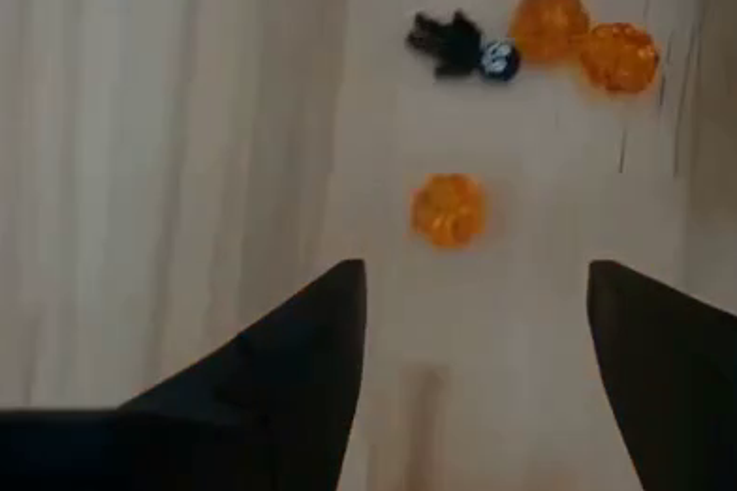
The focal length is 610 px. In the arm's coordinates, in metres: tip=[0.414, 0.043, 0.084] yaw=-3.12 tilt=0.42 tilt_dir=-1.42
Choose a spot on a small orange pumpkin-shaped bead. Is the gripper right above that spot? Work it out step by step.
Small orange pumpkin-shaped bead: at (452, 198)
Spot straight below the gripper: (485, 265)
Offset right in the picture: about -0.010 m
Offset up in the picture: about 0.020 m
Picture right, in the arm's axes = (cos(yaw), sin(yaw)) = (cos(-3.12), sin(-3.12)) = (-1.000, -0.022)
Picture up, in the arm's axes = (-sin(yaw), cos(yaw)) = (0.022, -1.000)
Move = offset right * picture right + offset up * picture up = -0.010 * (-1.000, -0.022) + 0.020 * (0.022, -1.000) = (0.010, -0.020) m
New position = tip + move = (0.414, 0.043) + (0.010, -0.020) = (0.424, 0.023) m
Distance to move = sqrt(0.010^2 + (-0.020)^2) = 0.022 m
Lined up (within 0.02 m)? 0.022 >= 0.02, so no
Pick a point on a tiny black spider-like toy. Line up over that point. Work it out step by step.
Tiny black spider-like toy: at (452, 40)
Spot straight below the gripper: (485, 265)
Offset right in the picture: about -0.010 m
Offset up in the picture: about 0.068 m
Picture right, in the arm's axes = (cos(yaw), sin(yaw)) = (cos(-3.12), sin(-3.12)) = (-1.000, -0.022)
Picture up, in the arm's axes = (-sin(yaw), cos(yaw)) = (0.022, -1.000)
Move = offset right * picture right + offset up * picture up = -0.010 * (-1.000, -0.022) + 0.068 * (0.022, -1.000) = (0.011, -0.068) m
New position = tip + move = (0.414, 0.043) + (0.011, -0.068) = (0.425, -0.025) m
Distance to move = sqrt(0.011^2 + (-0.068)^2) = 0.069 m
Lined up to begin with (within 0.02 m)? 0.069 >= 0.02, so no
